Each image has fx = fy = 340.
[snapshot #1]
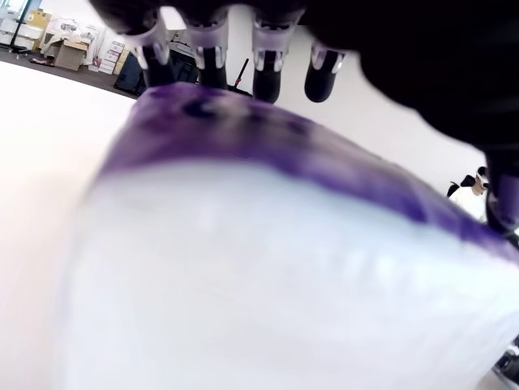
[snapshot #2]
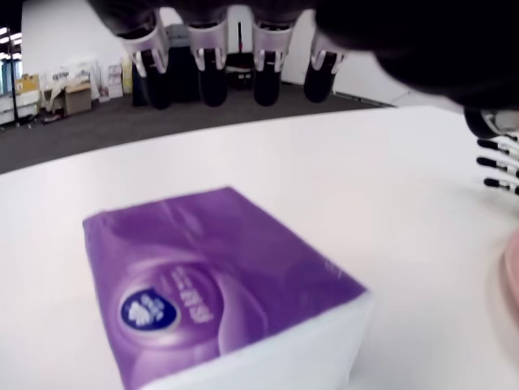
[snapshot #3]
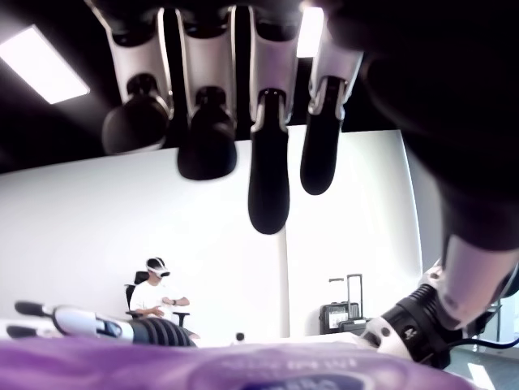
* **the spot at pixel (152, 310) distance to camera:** 2.64 metres
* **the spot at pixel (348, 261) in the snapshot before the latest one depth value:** 0.25 metres
